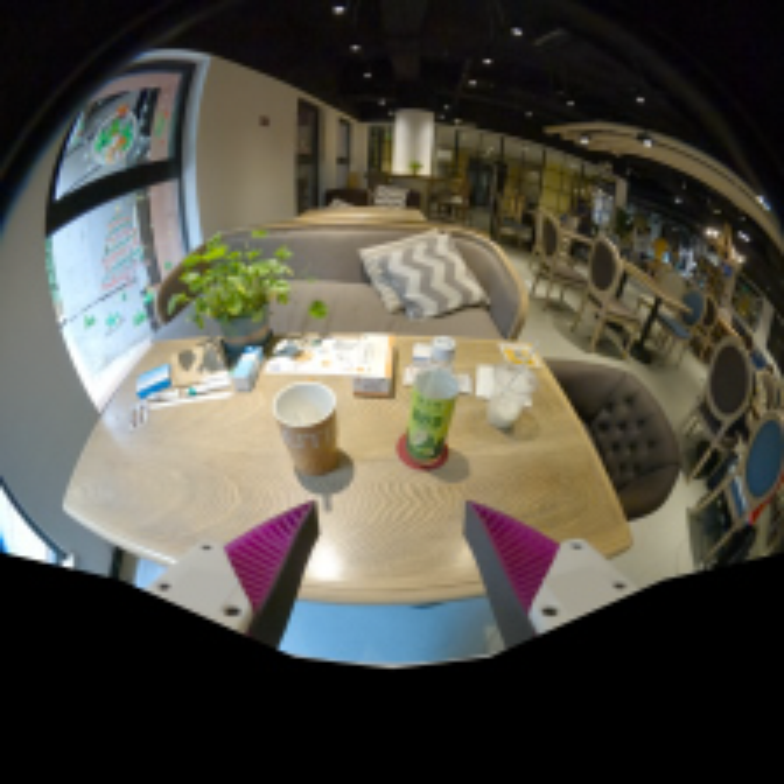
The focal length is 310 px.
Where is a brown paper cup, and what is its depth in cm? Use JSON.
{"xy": [309, 428], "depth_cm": 38.5}
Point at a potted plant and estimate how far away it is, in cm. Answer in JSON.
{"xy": [232, 288], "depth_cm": 57.3}
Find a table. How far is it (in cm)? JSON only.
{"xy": [211, 491], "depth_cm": 41.9}
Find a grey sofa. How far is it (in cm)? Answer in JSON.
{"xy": [351, 281], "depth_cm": 158.9}
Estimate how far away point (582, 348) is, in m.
2.310
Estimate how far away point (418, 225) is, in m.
1.491
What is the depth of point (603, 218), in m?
4.587
